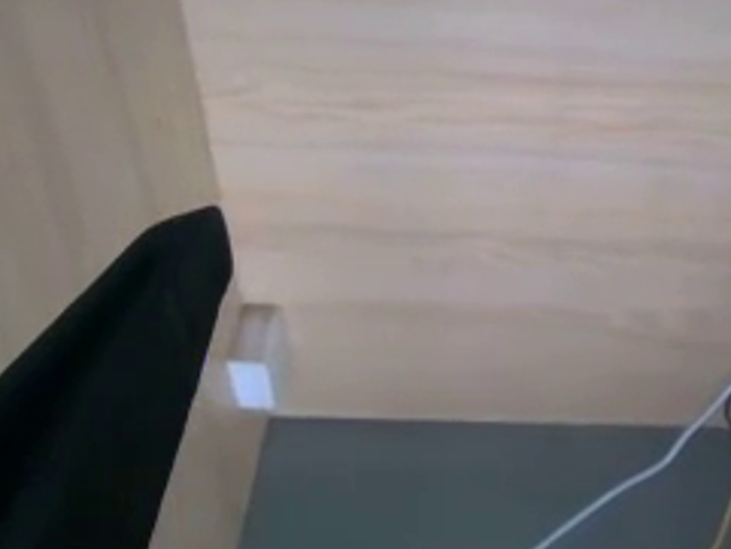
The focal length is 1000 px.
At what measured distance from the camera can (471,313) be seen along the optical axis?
3.605 ft

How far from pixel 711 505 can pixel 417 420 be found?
0.361m

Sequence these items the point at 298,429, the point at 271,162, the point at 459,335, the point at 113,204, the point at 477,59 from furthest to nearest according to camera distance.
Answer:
the point at 298,429, the point at 459,335, the point at 271,162, the point at 477,59, the point at 113,204

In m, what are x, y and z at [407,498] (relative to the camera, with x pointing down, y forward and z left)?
(0.259, 1.179, -0.054)

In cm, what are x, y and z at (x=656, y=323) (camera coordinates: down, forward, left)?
(5.6, 108.1, -31.9)

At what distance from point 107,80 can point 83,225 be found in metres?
0.104

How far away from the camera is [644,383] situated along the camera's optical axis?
115.7cm

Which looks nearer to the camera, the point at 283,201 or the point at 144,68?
the point at 144,68

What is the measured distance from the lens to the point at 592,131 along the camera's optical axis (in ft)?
3.002

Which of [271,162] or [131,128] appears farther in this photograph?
[271,162]

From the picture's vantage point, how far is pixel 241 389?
1.087m

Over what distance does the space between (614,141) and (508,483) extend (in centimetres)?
45.3

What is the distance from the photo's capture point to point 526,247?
1024mm

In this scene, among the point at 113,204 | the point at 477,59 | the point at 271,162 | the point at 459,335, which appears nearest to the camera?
the point at 113,204

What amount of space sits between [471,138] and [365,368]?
1.151 ft

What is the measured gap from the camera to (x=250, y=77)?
2.985 feet

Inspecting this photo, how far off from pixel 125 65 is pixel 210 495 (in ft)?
1.517

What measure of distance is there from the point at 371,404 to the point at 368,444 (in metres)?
0.047

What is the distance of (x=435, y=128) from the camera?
0.930 metres

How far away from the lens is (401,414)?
1.236 metres

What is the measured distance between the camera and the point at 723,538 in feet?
3.632

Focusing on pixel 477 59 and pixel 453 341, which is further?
pixel 453 341

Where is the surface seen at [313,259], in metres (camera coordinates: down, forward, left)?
(-0.013, 1.061, 0.046)
